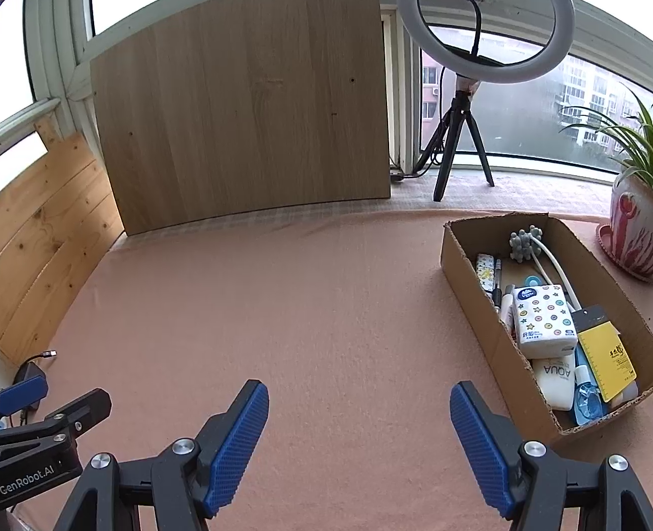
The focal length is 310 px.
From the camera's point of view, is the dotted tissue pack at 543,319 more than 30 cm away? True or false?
False.
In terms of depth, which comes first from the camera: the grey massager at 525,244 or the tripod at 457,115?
The grey massager.
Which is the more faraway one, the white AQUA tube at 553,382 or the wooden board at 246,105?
The wooden board.
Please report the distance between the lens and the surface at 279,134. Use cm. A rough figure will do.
47 cm.
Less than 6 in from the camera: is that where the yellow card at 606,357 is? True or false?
False.
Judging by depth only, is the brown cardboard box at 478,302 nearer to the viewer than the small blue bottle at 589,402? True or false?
False.
